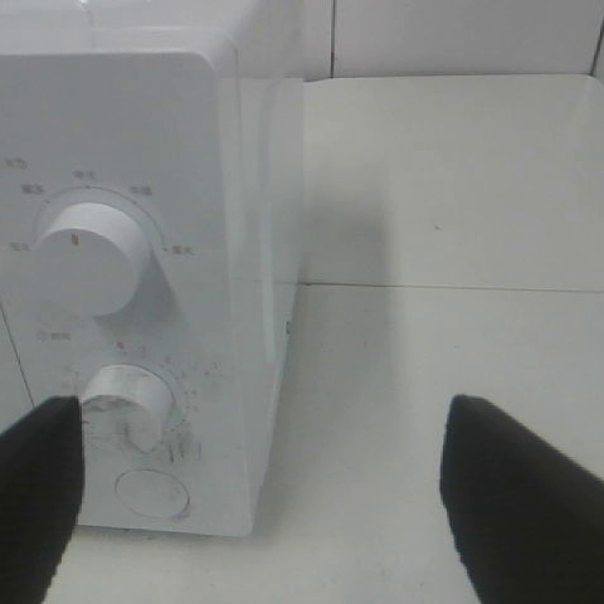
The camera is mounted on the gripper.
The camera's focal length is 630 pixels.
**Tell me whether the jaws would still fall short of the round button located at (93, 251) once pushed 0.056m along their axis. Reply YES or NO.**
YES

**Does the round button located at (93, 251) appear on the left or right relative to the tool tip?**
left

